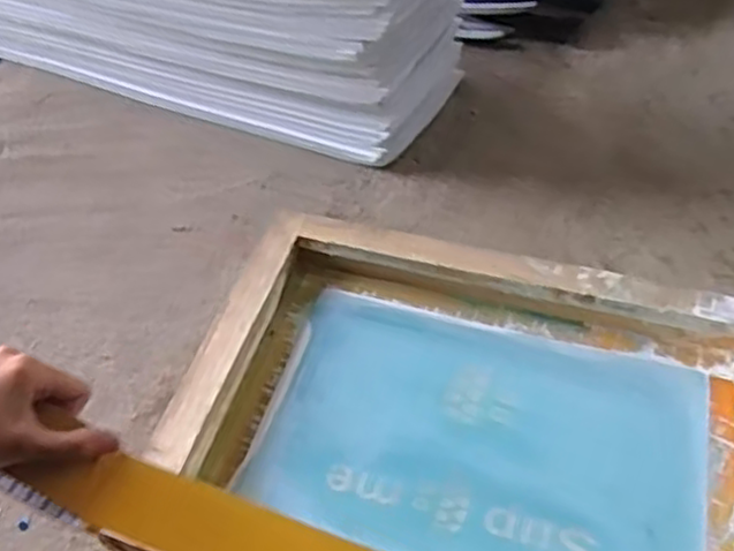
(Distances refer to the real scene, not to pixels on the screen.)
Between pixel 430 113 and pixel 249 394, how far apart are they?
24.35 inches

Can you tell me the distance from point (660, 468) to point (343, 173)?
1.921ft

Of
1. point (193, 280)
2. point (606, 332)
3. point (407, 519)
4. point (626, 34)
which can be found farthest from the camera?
point (626, 34)

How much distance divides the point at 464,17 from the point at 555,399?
79.9 centimetres

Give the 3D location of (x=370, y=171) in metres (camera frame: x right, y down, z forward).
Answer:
(0.002, -0.145, 1.084)

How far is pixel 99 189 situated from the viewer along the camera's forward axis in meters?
1.066

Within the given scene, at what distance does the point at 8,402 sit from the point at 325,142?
0.732 metres

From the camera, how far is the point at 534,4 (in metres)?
1.299

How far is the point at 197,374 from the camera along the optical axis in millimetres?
649

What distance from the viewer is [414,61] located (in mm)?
1065

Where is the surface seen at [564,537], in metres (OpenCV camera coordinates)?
(0.143, 0.194, 0.602)

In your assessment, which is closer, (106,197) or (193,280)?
(193,280)

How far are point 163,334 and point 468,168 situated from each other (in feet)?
1.578

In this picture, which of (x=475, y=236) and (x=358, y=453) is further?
(x=475, y=236)

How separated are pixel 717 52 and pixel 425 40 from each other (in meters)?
0.545

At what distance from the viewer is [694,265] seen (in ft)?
3.255

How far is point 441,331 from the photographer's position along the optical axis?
72.4 centimetres

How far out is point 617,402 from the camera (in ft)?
2.230

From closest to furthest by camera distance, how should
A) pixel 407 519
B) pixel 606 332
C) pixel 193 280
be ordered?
pixel 407 519
pixel 606 332
pixel 193 280

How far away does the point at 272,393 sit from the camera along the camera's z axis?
0.678 meters

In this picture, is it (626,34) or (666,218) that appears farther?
(626,34)

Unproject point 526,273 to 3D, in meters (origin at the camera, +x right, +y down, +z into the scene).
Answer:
(0.142, -0.002, 0.734)

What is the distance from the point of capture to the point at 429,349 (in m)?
0.709
